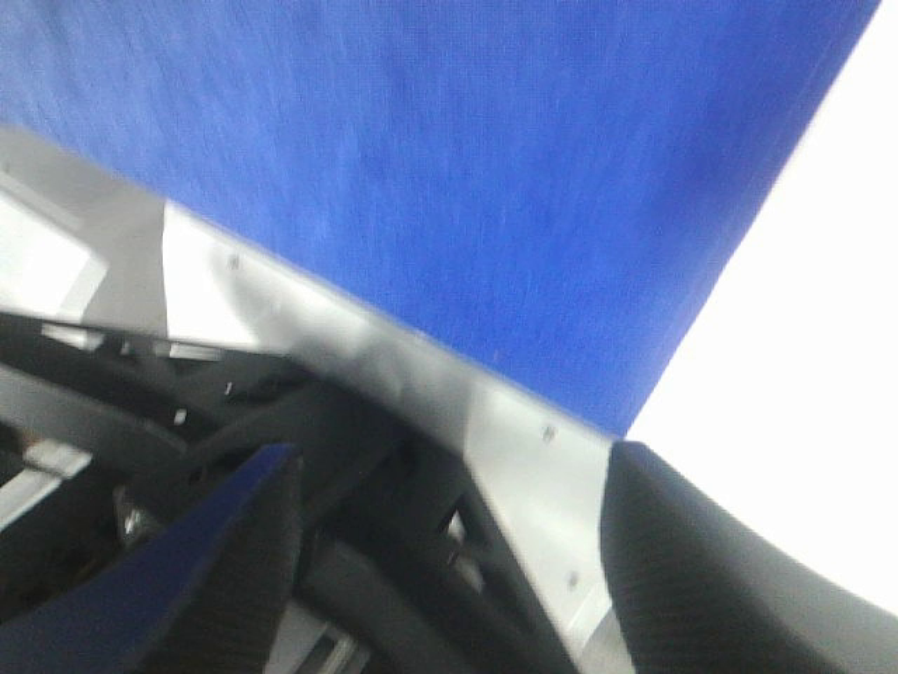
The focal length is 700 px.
<question>How far should the fingers shift up or down, in the wrist frame, to be in line with the towel at (420, 156) (mm)? Count up as positive.</question>
<answer>+41</answer>
<question>How far must the arm move sideways so the gripper is aligned with the towel at (420, 156) (mm)? Use signs: + is right.</question>
<answer>-6</answer>
<question>Would a 50 mm advance of the TCP along its approach vector fall short of the towel at (420, 156)?</question>
<answer>yes</answer>
